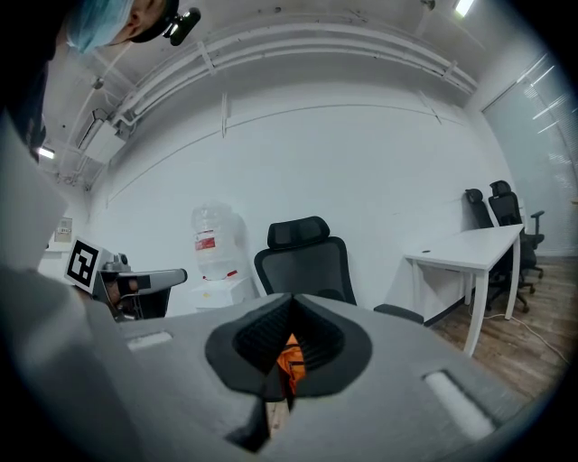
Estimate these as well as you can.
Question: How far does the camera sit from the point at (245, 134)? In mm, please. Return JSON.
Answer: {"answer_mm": 1046}

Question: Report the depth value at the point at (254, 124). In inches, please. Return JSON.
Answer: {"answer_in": 41.4}

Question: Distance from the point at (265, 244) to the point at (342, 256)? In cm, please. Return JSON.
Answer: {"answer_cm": 51.8}

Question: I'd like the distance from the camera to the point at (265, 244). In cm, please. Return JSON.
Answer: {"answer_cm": 94.1}

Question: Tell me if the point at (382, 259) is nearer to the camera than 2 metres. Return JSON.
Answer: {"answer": true}

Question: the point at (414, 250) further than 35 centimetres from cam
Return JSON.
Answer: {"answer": true}

